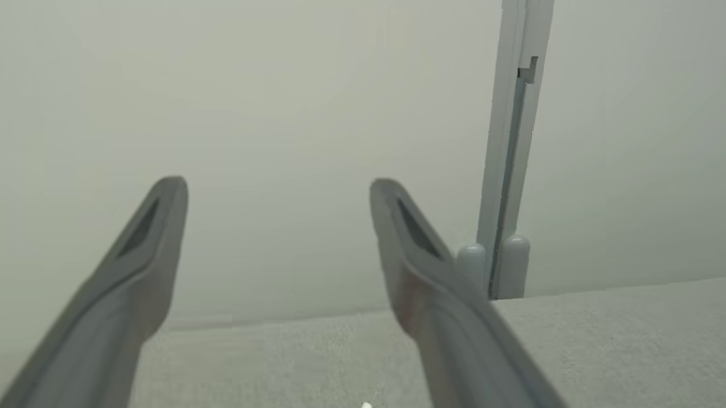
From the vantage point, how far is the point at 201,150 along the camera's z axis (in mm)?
582

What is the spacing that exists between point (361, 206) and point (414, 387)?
33.9 cm

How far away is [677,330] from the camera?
401mm

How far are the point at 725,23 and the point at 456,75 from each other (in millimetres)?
353

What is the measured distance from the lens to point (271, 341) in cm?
38.8

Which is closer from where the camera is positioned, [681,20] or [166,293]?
[166,293]

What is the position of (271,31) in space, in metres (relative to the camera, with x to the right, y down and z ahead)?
(-0.106, -0.201, 0.530)

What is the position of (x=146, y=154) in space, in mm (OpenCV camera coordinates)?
(-275, -62, 572)

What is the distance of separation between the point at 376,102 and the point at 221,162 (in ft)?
0.693

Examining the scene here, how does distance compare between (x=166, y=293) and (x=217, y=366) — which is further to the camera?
(x=217, y=366)

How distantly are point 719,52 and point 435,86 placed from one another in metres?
0.378

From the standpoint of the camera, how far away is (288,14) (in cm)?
52.5

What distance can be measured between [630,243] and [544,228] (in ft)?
0.477

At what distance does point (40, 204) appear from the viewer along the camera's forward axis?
579mm

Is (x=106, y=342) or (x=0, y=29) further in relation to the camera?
(x=0, y=29)

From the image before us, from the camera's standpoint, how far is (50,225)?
596mm

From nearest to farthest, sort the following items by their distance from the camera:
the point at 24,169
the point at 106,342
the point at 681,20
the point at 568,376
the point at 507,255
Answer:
the point at 106,342
the point at 568,376
the point at 24,169
the point at 681,20
the point at 507,255

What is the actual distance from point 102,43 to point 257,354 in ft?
1.297

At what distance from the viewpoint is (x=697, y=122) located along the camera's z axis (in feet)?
2.292

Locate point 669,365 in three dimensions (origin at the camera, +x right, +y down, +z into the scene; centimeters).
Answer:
(20.8, 11.0, 36.3)

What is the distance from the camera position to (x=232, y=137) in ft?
1.908

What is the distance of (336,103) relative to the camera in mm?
584

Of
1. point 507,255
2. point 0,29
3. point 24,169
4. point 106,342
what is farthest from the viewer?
point 507,255
